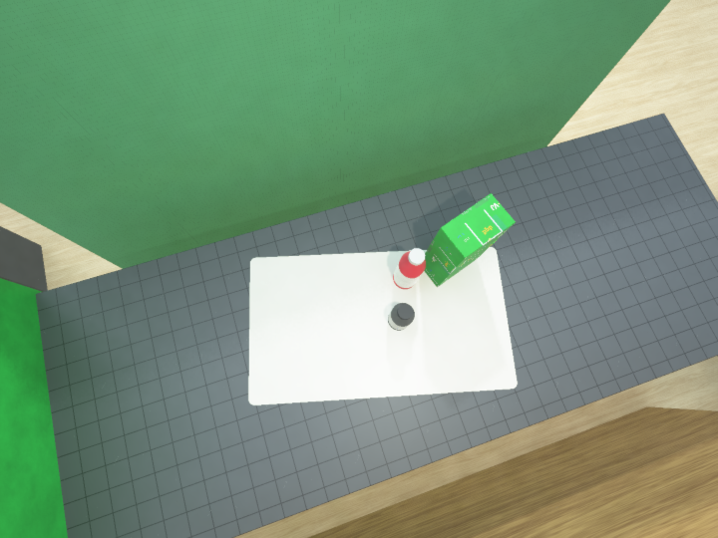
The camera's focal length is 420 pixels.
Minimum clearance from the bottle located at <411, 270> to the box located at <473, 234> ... 2 cm
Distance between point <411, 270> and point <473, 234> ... 14 cm
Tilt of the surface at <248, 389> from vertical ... 89 deg
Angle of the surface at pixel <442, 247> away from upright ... 0 deg
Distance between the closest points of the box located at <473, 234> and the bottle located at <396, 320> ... 9 cm
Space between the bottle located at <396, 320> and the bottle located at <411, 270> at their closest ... 5 cm
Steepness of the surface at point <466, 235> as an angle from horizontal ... 0 deg
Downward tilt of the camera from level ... 74 deg
